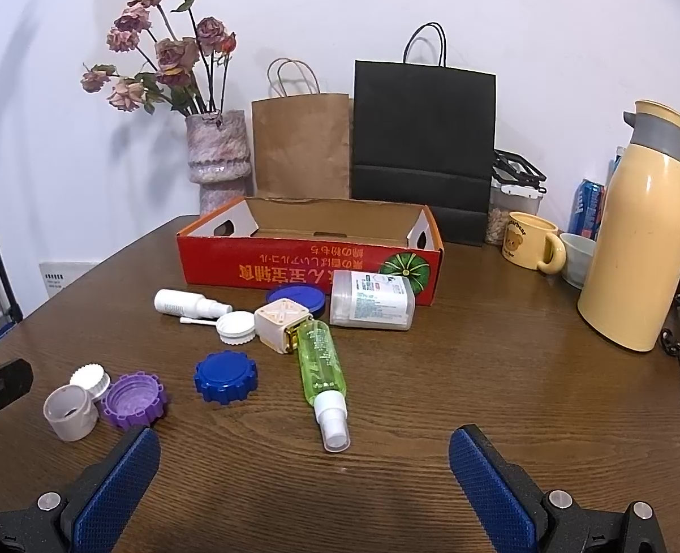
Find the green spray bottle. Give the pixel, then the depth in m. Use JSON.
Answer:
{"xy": [322, 373], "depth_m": 0.249}

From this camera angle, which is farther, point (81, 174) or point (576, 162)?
point (81, 174)

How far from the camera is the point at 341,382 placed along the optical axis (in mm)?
244

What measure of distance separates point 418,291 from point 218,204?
1.536 feet

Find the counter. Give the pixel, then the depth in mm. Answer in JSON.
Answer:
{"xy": [452, 393], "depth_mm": 270}

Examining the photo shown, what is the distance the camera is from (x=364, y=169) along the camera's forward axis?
0.604 m

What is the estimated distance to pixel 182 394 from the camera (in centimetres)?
25.5

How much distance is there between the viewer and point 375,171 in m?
0.603

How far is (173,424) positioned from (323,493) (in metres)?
0.126

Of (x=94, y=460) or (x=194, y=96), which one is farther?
(x=194, y=96)

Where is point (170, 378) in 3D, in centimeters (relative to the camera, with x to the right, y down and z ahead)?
(-15.0, 8.8, 27.1)

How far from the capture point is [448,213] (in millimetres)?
607

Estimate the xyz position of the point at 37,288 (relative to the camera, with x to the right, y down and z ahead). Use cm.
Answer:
(-122.7, -0.1, 102.4)

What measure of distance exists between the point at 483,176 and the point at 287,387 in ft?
1.650

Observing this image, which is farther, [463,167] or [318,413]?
[463,167]

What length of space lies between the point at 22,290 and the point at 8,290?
27.80 inches

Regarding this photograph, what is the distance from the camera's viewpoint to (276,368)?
29.3cm

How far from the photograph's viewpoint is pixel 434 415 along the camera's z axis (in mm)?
248

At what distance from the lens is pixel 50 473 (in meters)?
0.158
